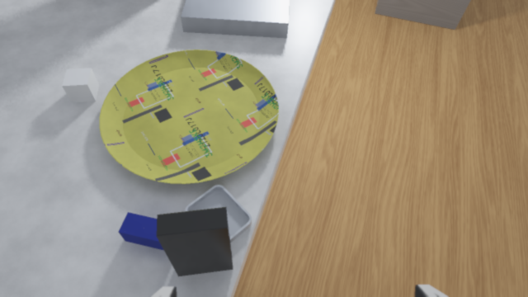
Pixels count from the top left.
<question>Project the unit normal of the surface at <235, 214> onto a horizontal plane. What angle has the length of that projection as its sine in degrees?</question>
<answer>Around 0°</answer>
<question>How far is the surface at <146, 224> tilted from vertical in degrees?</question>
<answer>Around 90°</answer>
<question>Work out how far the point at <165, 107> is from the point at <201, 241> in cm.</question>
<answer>Around 27.7 centimetres</answer>
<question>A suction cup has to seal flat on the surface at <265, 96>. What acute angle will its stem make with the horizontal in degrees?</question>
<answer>Around 66°</answer>
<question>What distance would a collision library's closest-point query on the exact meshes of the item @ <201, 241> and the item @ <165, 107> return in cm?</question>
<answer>Around 8.9 centimetres</answer>
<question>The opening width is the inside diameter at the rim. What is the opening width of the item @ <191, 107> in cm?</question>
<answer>Around 25.8 centimetres</answer>
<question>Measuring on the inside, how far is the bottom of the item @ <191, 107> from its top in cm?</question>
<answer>Around 1.4 centimetres</answer>
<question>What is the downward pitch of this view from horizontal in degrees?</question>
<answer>Around 54°</answer>
